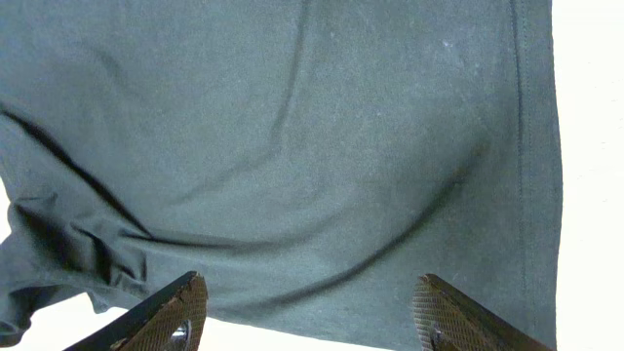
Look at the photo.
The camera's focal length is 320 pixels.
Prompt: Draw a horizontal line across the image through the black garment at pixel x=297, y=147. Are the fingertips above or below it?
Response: below

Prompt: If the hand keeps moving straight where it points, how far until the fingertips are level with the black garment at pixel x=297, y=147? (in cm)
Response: 17.4 centimetres

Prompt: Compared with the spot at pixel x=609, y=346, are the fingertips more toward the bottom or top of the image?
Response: top

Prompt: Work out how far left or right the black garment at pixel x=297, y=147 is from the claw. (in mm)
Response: 10 millimetres left

